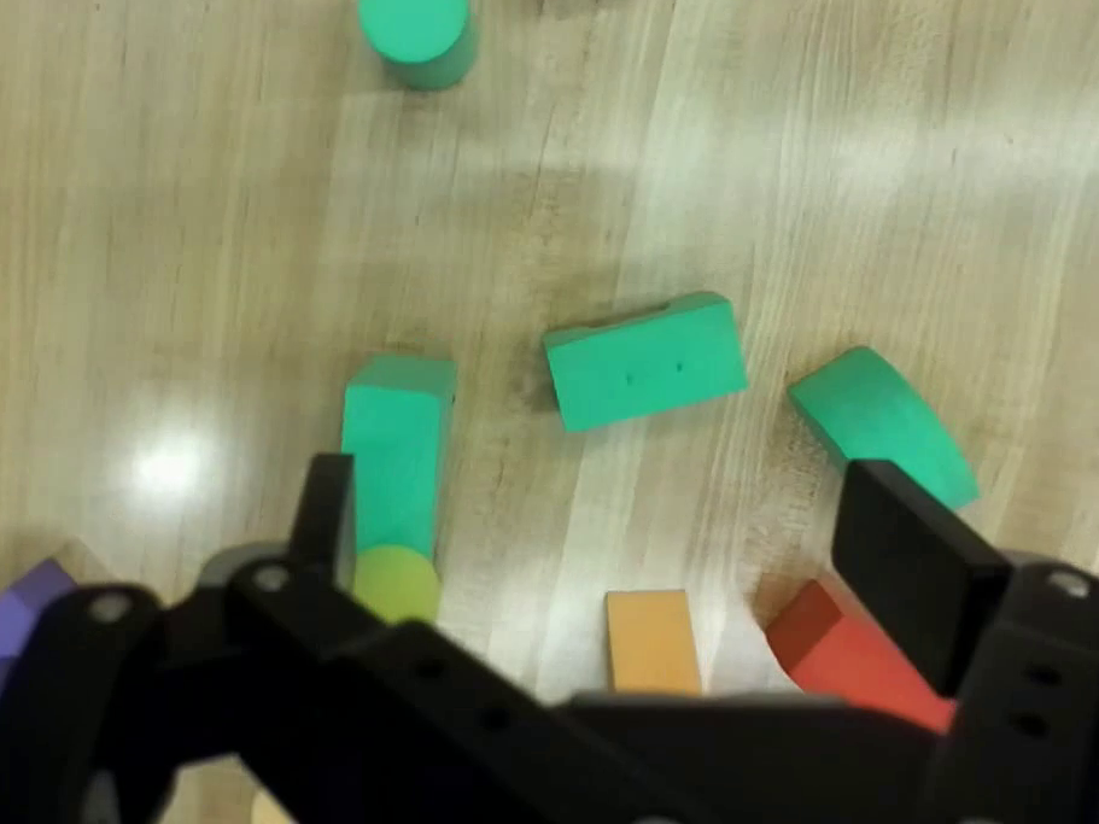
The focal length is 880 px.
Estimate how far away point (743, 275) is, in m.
0.383
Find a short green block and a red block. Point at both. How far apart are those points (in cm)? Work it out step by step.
Short green block: at (652, 363), depth ≈ 35.8 cm
Red block: at (839, 656), depth ≈ 37.1 cm
Gap in the image plane ≈ 14.7 cm
Depth gap = 37.1 - 35.8 = 1.3 cm
Total distance = sqrt(gap in the image plane^2 + depth gap^2) = sqrt(14.7^2 + 1.3^2) = 14.8 cm
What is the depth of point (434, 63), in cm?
31.1
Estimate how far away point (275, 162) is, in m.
0.397
